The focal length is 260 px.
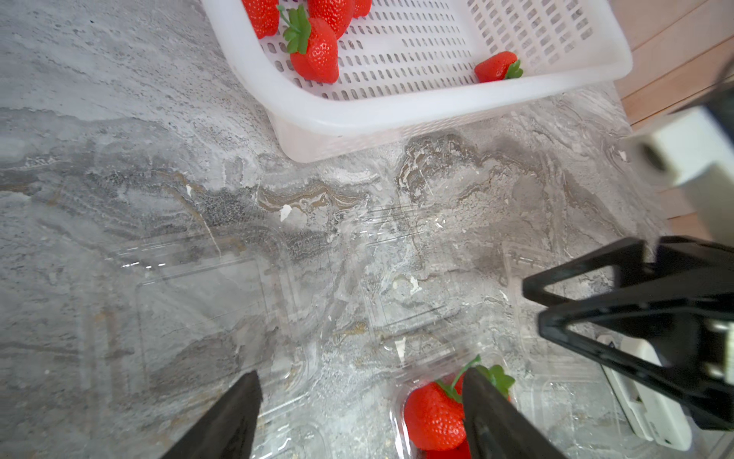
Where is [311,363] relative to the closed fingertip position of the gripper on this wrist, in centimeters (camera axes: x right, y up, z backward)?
(-3.2, -3.0, -7.5)

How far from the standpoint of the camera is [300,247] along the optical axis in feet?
0.61

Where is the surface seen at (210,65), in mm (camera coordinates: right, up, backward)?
(-112, 118, -192)

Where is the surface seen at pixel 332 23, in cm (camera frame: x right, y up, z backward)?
(-2.2, 15.4, -20.1)

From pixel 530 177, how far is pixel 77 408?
415 mm

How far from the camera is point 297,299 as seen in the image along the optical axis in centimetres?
17.7

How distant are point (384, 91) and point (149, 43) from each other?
0.18 m

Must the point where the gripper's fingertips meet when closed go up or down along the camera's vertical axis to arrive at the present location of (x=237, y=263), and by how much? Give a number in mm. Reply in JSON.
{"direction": "up", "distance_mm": 33}

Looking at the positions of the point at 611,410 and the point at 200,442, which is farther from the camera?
the point at 611,410

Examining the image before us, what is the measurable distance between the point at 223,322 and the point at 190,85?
156 mm

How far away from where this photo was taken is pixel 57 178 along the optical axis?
14.4 cm

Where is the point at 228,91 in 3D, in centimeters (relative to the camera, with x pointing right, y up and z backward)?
(-9.9, 10.0, -19.3)

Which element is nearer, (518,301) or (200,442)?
(200,442)

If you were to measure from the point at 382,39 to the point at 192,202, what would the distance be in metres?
0.22

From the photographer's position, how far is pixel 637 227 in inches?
14.94

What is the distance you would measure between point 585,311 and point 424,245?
112 millimetres

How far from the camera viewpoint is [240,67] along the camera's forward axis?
10.5cm

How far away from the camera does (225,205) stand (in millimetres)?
173

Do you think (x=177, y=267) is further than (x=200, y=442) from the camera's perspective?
Yes

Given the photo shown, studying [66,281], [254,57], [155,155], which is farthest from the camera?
[155,155]

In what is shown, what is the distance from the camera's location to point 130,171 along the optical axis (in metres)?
0.16

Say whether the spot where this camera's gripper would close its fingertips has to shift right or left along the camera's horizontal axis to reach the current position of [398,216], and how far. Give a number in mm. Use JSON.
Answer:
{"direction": "right", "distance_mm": 32}

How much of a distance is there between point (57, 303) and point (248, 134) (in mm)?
139

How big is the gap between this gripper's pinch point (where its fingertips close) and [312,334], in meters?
0.09

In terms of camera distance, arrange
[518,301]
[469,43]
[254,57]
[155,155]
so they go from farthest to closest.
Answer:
[469,43], [518,301], [155,155], [254,57]

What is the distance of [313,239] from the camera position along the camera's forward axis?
191 mm

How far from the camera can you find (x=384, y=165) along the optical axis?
0.23 m
